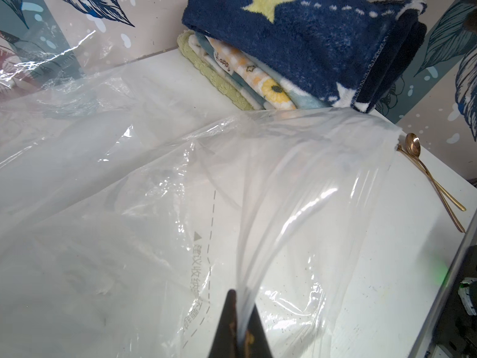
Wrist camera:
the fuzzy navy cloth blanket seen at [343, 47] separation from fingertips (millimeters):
319
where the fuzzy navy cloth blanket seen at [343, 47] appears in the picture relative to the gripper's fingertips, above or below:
above
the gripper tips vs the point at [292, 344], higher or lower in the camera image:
higher
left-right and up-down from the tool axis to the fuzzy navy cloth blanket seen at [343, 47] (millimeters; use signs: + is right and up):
[144, 111]
